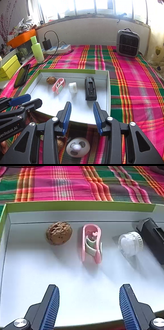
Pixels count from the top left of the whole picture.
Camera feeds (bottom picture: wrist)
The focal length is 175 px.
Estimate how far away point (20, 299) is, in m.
0.154
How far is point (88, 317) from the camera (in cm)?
15.5
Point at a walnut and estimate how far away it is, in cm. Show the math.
Location: (58, 233)
Endpoints: (47, 239), (71, 227)
Size in pixels = √((71 − 47)² + (239 − 227)²) = 27 px
Real size ≈ 3.0 cm
Depth = focal length × real size ÷ size in pixels = 175 × 3.0 ÷ 27 = 19.4 cm
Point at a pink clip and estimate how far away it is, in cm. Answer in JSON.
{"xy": [91, 247], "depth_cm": 19.8}
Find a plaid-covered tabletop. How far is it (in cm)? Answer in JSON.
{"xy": [60, 185], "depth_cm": 28.4}
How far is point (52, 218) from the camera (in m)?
0.220
